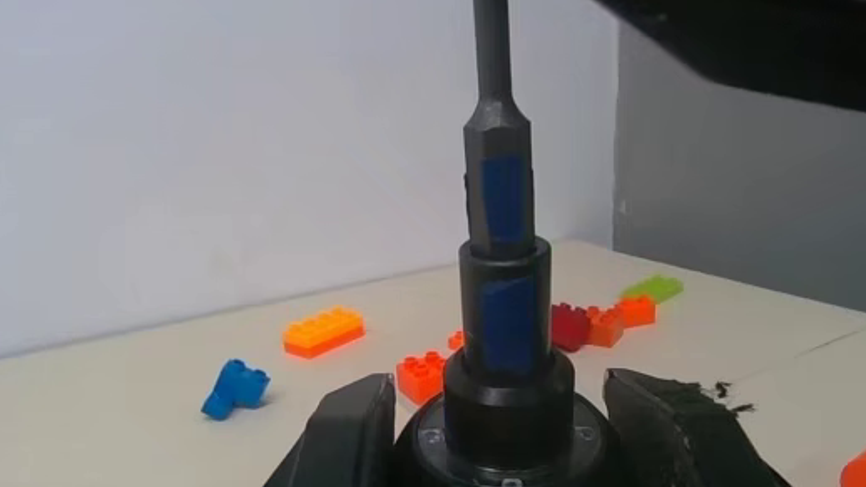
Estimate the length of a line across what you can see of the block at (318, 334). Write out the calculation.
Real size ≈ 6.9 cm
Edges: (284, 347), (361, 318)
Size in the image = sqrt((361 - 284)^2 + (347 - 318)^2) = 82 px
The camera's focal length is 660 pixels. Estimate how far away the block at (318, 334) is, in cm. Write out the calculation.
Distance from the camera = focal length * real size / size in the image = 660 * 6.9 / 82 = 55.5 cm
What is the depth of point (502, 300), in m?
0.075
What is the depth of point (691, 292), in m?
0.616
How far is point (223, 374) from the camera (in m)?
0.433
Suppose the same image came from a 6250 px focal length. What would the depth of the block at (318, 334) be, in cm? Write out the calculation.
Distance from the camera = focal length * real size / size in the image = 6250 * 6.9 / 82 = 525.9 cm
